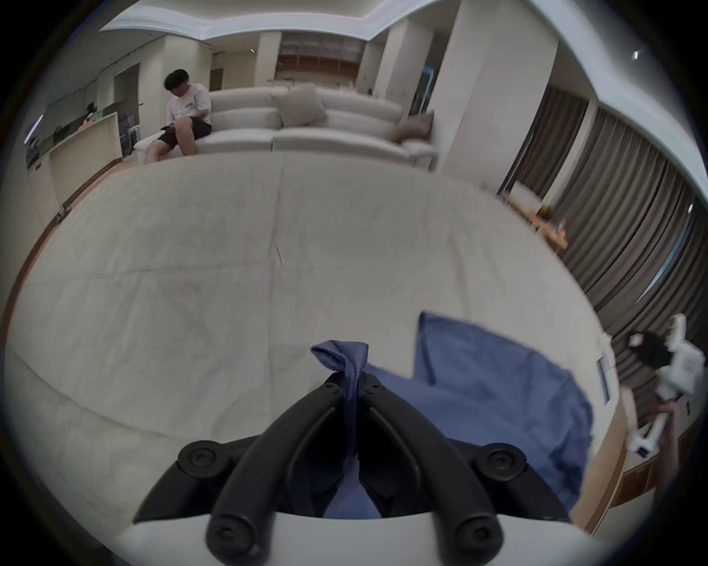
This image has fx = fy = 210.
Input: Depth check: is pixel [387, 129] in front of the blue shirt at [497, 401] from the camera's point of view?
Output: No.
Input: I want to know how far pixel [234, 290] is from the blue shirt at [497, 401]. (Unit: centimetres) No need to be exact.
Output: 34 centimeters.
Input: Measured from the camera, is pixel [428, 225] farther than pixel [294, 234]?
Output: Yes.
